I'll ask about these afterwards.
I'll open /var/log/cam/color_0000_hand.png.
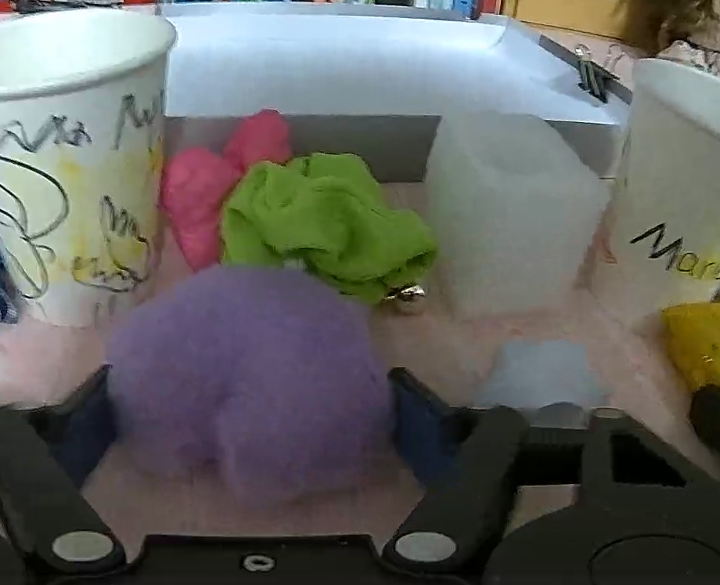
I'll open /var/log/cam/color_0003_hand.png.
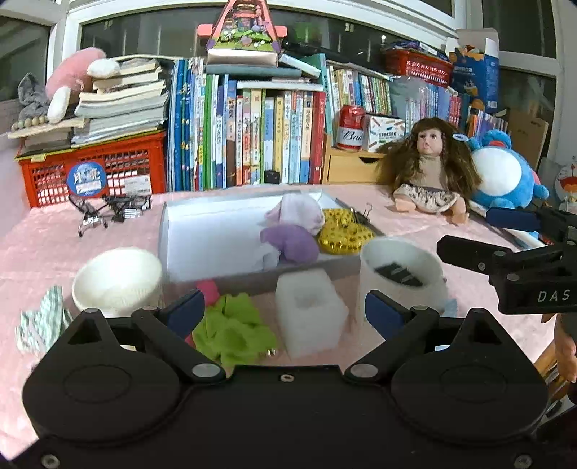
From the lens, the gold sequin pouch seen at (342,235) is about 35.6 cm away.
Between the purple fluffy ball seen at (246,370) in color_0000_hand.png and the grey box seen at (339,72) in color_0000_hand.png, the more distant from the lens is the grey box.
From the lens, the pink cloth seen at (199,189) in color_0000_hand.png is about 18.1 cm away.
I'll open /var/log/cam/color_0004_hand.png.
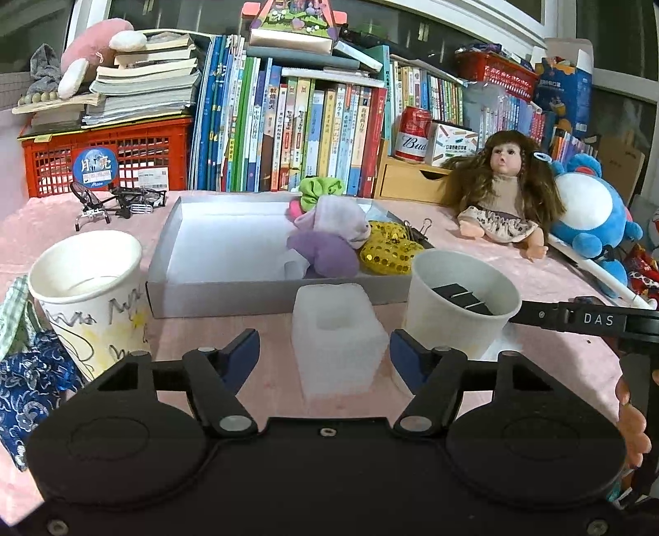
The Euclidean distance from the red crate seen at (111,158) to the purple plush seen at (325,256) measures 45.1 cm.
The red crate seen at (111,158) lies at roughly 43.3 cm from the camera.
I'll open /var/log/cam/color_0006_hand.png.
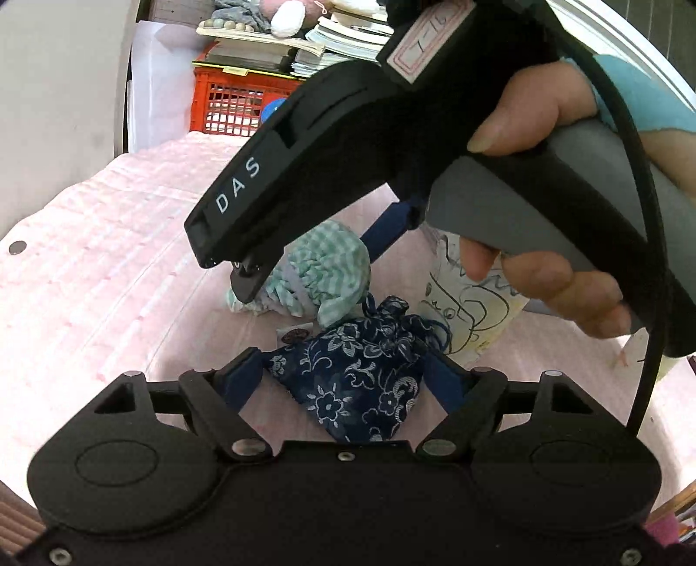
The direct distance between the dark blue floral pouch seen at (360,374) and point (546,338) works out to 20.6 cm.
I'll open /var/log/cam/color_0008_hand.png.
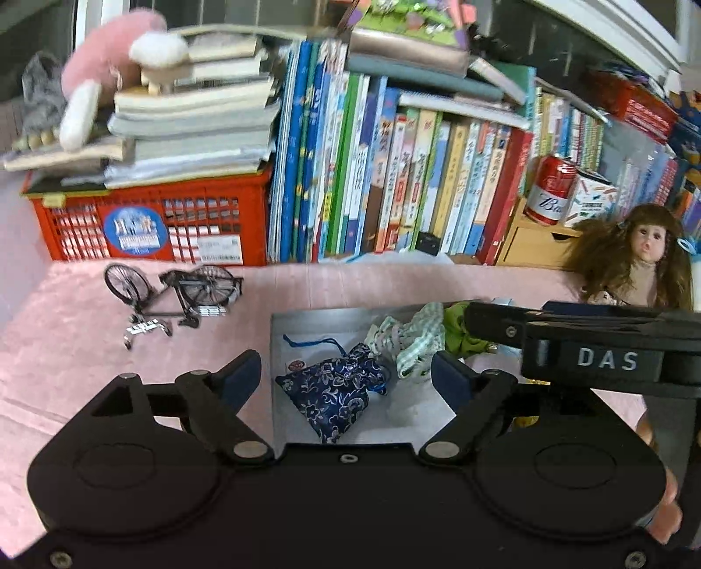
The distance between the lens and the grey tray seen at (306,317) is 33.9 cm.
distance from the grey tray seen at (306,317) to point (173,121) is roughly 26.2 cm
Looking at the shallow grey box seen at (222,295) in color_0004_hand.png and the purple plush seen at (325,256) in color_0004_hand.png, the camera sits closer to the shallow grey box.
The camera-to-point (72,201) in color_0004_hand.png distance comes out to 41.2 cm.
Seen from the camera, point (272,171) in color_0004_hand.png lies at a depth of 58.0 cm.
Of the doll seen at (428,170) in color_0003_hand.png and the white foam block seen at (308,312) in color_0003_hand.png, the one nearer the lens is the white foam block.
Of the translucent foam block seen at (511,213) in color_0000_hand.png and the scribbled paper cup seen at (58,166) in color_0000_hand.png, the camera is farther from the translucent foam block.
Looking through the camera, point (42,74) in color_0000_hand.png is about 16.5 cm away.
